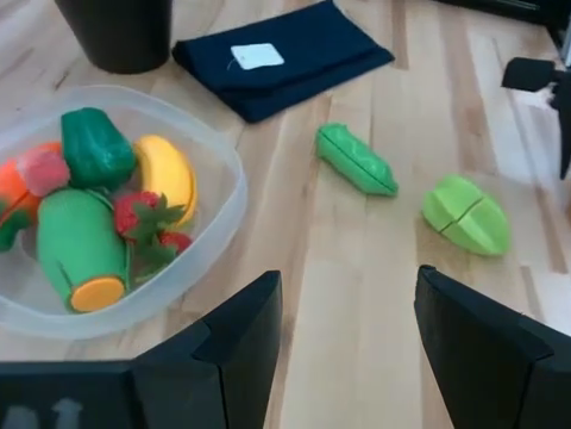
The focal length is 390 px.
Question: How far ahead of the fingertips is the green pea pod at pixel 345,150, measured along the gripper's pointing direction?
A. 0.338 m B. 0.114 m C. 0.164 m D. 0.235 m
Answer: D. 0.235 m

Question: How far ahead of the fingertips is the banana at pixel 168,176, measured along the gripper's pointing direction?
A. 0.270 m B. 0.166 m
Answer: B. 0.166 m

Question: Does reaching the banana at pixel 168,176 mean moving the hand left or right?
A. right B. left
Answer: B. left

